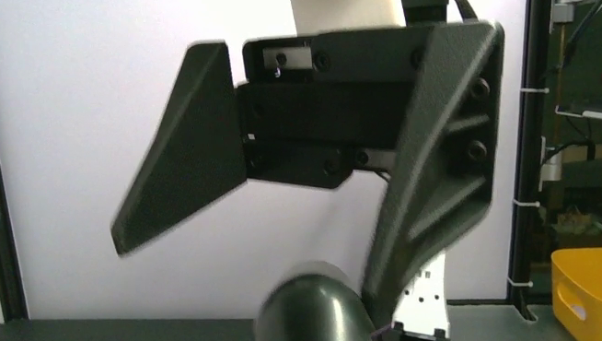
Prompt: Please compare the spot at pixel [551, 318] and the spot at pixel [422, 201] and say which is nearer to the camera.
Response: spot at pixel [422, 201]

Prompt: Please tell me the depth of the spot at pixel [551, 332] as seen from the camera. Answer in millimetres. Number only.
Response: 669

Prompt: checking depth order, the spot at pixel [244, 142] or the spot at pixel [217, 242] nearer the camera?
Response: spot at pixel [244, 142]

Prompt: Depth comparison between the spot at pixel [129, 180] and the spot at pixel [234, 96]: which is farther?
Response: spot at pixel [129, 180]

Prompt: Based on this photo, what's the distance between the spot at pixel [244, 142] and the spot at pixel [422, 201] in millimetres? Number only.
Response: 107

